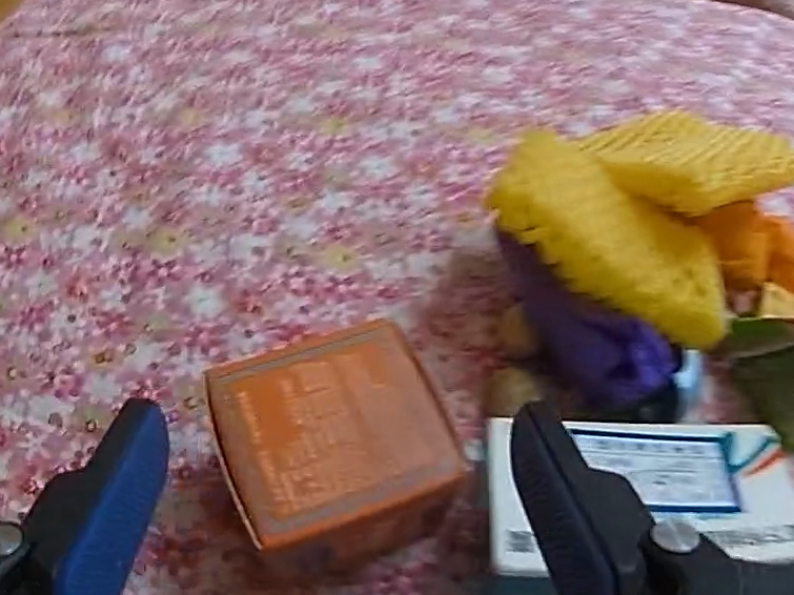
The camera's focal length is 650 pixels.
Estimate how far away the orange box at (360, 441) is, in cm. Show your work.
Physical size ≈ 5.0 cm
Edges: (227, 484), (448, 413)
Apparent size = sqrt((448 - 227)^2 + (484 - 413)^2) = 232 px
Distance = focal length * physical size / apparent size = 650 * 5.0 / 232 = 14.0 cm
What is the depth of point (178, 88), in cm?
27.6
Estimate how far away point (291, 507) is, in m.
0.122
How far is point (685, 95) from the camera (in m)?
0.289
